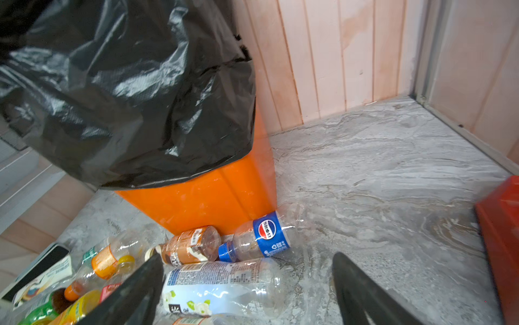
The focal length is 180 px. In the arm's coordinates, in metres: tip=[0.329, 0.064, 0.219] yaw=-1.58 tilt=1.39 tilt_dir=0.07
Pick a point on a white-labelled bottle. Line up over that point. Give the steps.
White-labelled bottle: at (219, 290)
Where the gripper would land: below the image
Error right in the image ≈ -0.096 m
Error up in the image ≈ 0.045 m
Image right, in the arm's axes = (cos(yaw), sin(yaw)) = (cos(-1.58), sin(-1.58)) = (-0.009, -1.000)
Image up, in the arm's axes = (-sin(yaw), cos(yaw)) = (1.000, -0.009)
Move = error right × image right + error up × image up = -0.096 × (-0.009, -1.000) + 0.045 × (1.000, -0.009) = (0.046, 0.096) m
New position = tip + move = (0.329, 0.064) + (0.046, 0.096) = (0.375, 0.160) m
Distance to move = √(0.046² + 0.096²) = 0.106 m
Lined up to begin with (within 0.02 m)? 0.106 ≥ 0.02, so no
